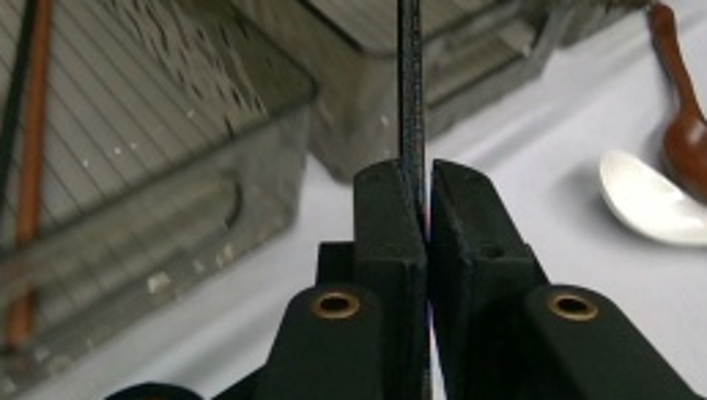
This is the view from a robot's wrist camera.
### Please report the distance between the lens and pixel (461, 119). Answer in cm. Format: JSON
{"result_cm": 29.8}

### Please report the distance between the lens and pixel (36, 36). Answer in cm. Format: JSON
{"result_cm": 29.0}

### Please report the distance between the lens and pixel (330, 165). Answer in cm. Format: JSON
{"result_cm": 26.8}

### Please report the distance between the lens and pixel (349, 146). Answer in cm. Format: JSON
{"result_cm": 24.8}

